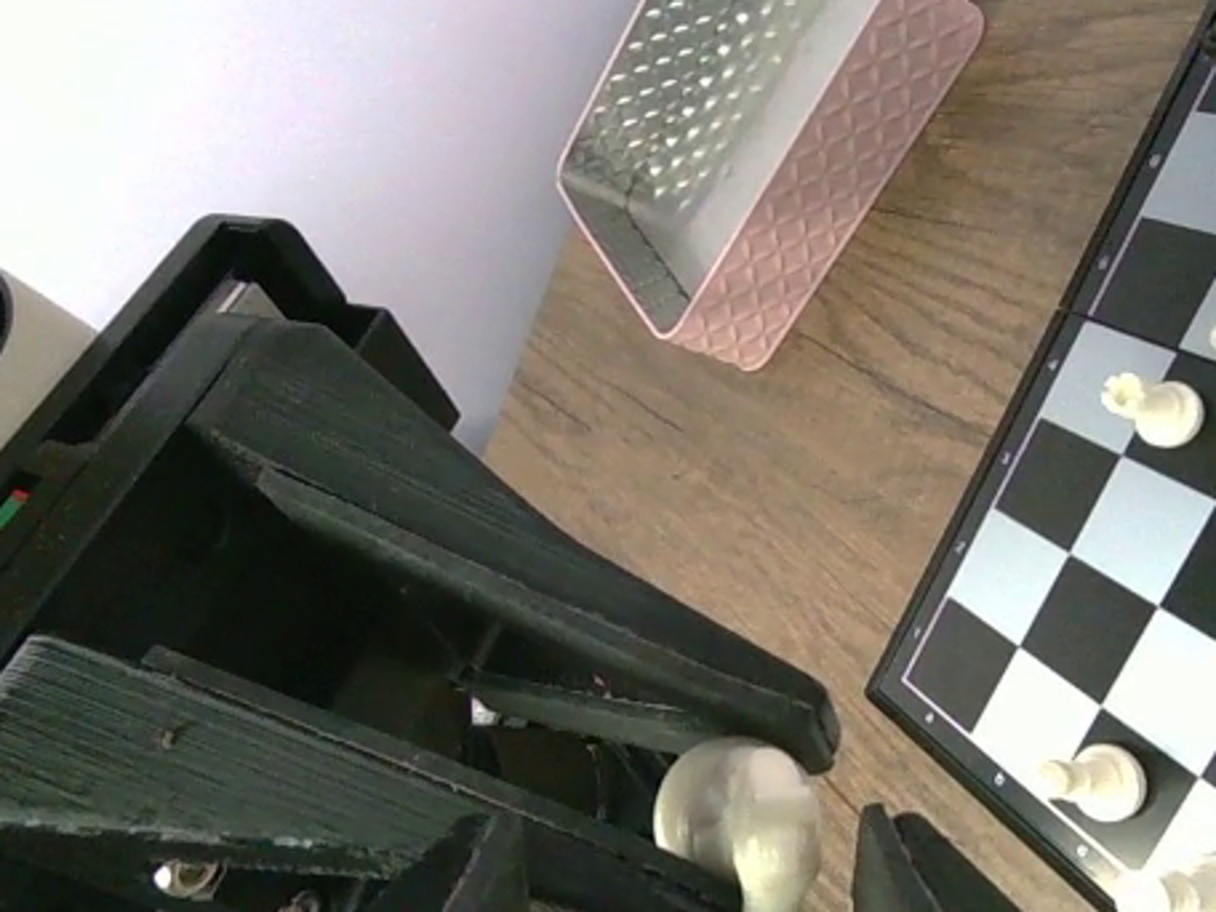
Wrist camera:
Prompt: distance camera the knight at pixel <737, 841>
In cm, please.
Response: 10.3

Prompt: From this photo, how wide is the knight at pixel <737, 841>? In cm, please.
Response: 2.0

